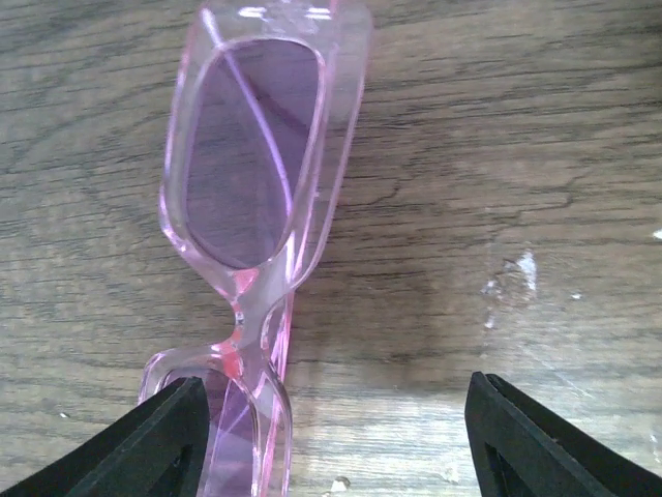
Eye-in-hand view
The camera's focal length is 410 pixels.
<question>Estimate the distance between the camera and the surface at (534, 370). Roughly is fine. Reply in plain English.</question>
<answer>Roughly 11 cm.</answer>
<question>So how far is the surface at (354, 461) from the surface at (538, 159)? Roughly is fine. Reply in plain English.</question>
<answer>About 10 cm apart.</answer>
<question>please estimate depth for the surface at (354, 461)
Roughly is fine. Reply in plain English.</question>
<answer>Its depth is about 12 cm.</answer>
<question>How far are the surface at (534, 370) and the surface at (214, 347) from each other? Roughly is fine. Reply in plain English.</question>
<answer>Just about 9 cm.</answer>
